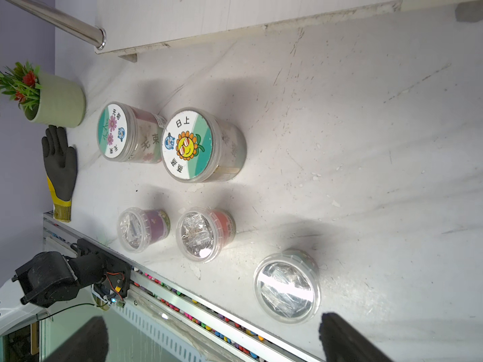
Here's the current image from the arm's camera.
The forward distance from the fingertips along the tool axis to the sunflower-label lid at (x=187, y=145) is 203 mm.
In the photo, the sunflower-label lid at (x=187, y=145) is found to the left of the gripper.
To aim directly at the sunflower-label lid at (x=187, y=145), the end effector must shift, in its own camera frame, up.
